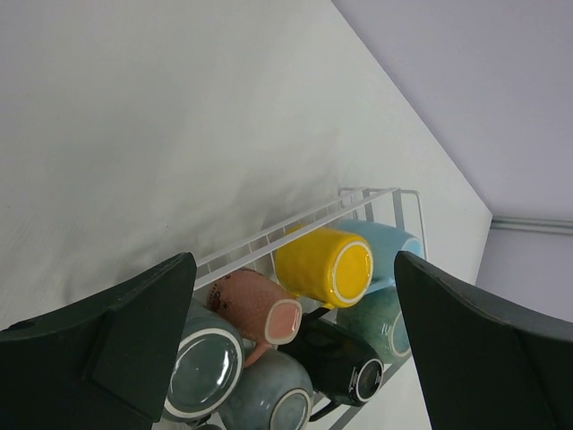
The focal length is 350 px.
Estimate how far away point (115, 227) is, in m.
0.344
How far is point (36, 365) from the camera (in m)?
0.060
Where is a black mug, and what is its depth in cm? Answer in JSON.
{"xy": [345, 367], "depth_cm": 36.7}
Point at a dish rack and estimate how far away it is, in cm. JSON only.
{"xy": [382, 205], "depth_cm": 62.8}
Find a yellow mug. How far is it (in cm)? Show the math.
Location: (325, 266)
Edges: (311, 297), (338, 230)
Apparent size = √((338 - 311)² + (297 - 230)²) = 72 px
Physical size ≈ 8.0 cm
Distance from the camera = focal length · physical size / apparent size = 350 · 8.0 / 72 = 38.9 cm
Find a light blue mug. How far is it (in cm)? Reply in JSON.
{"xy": [387, 241], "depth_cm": 42.0}
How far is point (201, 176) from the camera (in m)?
0.399
